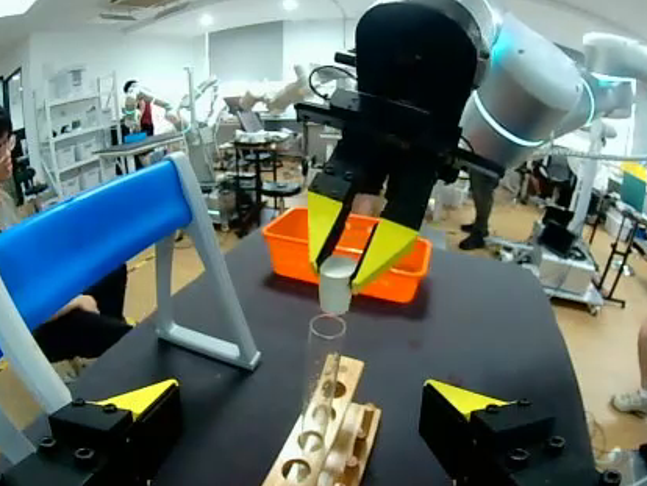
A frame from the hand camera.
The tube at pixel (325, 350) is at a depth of 0.177 metres.
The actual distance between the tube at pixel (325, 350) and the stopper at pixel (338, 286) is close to 0.043 metres.
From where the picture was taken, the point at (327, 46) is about 4.773 metres away.
